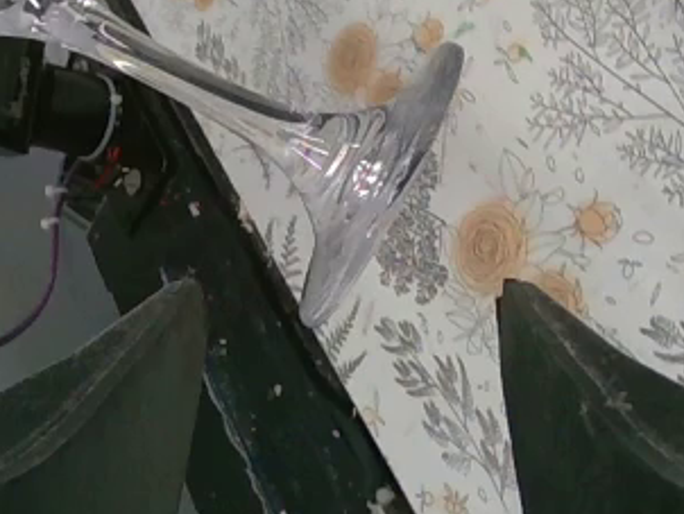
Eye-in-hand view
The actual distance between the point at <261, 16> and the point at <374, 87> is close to 5.0 inches.
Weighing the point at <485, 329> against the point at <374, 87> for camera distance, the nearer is the point at <485, 329>.
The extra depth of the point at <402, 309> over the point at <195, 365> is 11.3 inches.
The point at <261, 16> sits 21.6 inches from the camera.
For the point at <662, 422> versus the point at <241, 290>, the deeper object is the point at <241, 290>.
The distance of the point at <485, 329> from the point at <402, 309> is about 2.0 inches.
